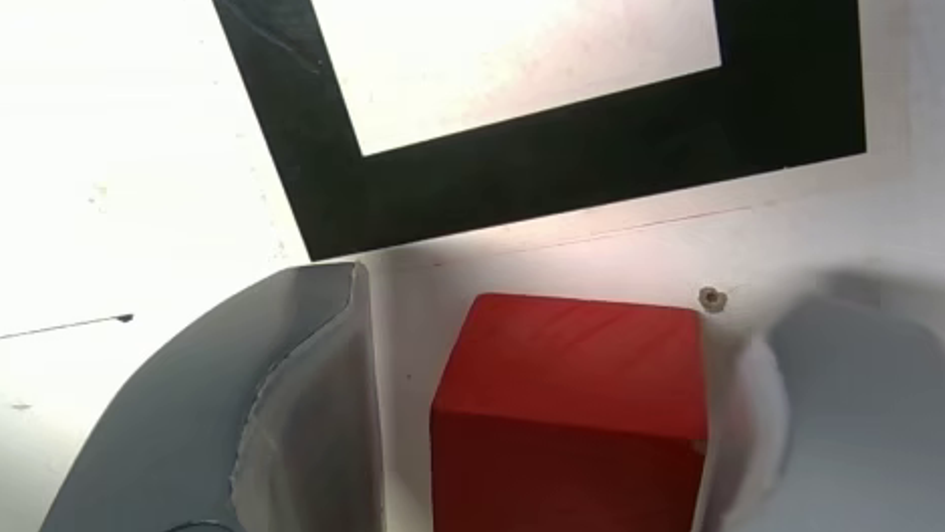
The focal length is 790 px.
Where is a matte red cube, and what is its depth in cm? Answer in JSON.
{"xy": [569, 408], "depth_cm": 12.0}
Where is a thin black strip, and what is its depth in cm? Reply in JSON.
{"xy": [778, 109], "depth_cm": 12.0}
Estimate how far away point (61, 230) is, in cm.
17.8
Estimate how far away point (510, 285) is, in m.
0.150
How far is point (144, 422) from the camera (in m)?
0.092
